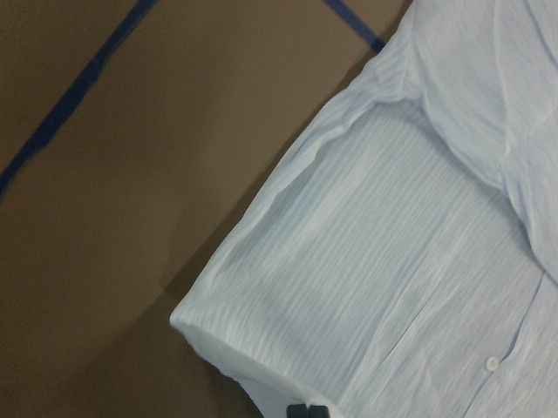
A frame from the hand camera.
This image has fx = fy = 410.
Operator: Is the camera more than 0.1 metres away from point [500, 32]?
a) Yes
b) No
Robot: a
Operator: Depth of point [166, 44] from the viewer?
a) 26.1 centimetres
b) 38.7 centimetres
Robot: a
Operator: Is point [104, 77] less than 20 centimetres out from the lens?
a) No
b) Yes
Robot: a
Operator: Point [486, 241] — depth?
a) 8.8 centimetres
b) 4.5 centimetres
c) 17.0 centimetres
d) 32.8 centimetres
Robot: d
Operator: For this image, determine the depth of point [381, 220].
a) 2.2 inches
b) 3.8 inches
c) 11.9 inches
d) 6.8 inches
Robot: c
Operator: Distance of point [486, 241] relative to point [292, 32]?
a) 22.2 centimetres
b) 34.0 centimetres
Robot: a
